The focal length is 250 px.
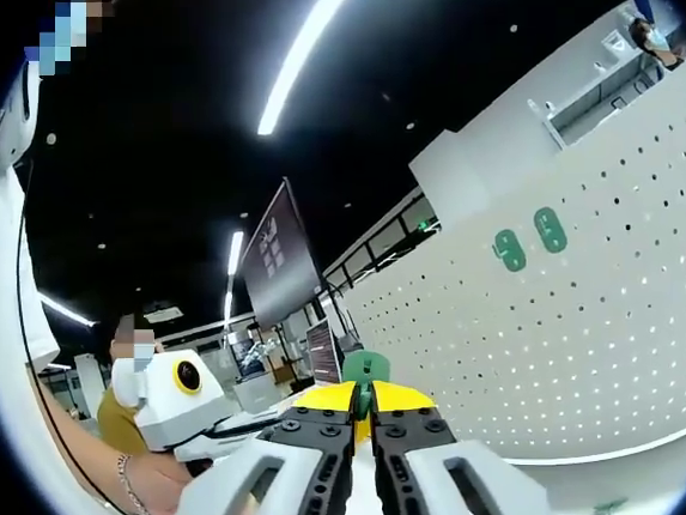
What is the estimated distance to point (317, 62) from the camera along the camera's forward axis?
1.53 m

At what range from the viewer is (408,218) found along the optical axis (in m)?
3.98

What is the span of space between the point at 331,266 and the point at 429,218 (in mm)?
2620

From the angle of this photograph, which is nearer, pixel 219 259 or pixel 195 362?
pixel 195 362

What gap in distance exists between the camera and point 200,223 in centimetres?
276.2

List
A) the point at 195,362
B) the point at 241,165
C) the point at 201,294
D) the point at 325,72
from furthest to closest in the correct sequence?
the point at 201,294
the point at 241,165
the point at 325,72
the point at 195,362

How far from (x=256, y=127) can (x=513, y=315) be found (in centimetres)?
201.3

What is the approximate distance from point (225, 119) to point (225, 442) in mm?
2204

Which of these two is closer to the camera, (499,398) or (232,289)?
(499,398)

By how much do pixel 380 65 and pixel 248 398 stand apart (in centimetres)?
462.7

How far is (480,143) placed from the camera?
233.0cm

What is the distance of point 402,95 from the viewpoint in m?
2.02

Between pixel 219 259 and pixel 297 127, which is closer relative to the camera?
pixel 297 127

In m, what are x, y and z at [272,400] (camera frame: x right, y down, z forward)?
(-1.191, 2.325, 3.560)

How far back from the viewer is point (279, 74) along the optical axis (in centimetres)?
128.3

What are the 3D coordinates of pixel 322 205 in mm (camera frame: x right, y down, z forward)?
(-285, -723, 3465)

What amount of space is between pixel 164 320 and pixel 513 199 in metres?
6.15

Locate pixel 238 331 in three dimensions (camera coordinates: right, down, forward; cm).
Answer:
(-233.2, 161.4, 512.9)

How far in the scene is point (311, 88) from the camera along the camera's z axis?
5.743ft

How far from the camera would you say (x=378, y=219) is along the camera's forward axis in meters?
4.37

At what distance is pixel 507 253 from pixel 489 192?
259.5 cm

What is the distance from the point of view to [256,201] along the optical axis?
9.338 feet

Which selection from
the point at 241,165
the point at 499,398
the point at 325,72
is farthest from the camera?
the point at 241,165
